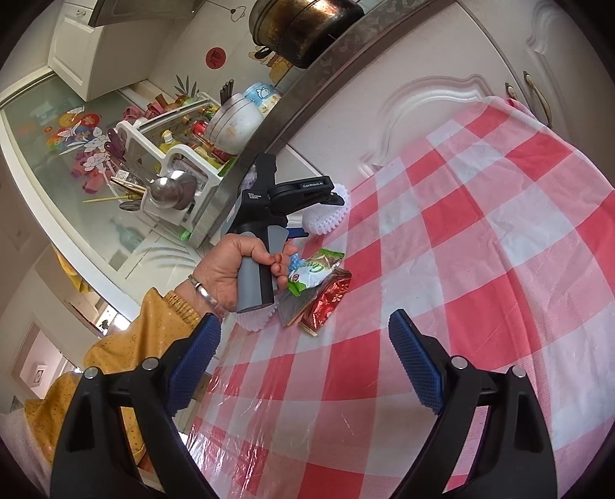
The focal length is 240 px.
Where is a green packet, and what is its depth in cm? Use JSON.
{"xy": [314, 269], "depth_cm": 28.0}
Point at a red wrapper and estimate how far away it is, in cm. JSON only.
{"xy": [323, 305], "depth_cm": 23.4}
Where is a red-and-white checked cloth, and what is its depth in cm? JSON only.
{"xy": [485, 233], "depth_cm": 13.7}
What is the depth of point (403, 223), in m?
0.233
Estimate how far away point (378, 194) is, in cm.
32.2
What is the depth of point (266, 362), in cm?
27.6
